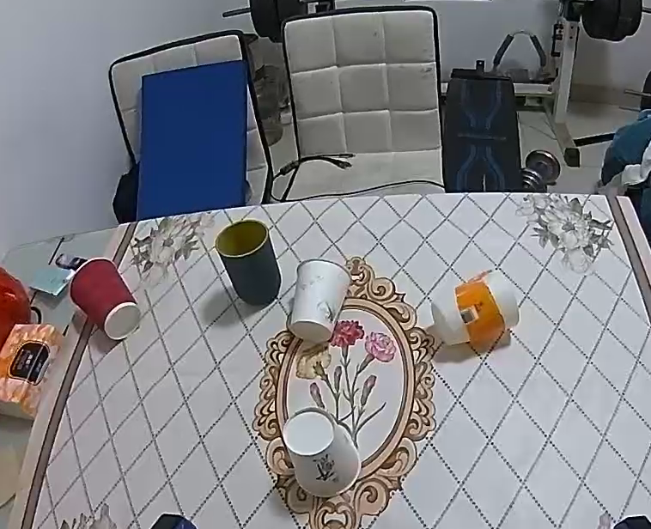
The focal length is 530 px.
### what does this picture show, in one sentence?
a few cups are spread out on a table with a patterned cloth, with chairs and some weights behind it.

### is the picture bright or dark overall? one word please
bright

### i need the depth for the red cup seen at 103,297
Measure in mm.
727

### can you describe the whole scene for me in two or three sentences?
a table covered with a white diamond-patterned cloth has several cups on it, and the cloth has a flower design inside an ornate oval frame. behind the table are two pale padded chairs, one with a flat blue object leaning on it. gym gear like dumbbells and a weight rack can be seen in the background.

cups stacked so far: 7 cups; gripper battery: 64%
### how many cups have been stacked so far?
7 cups have been stacked so far.

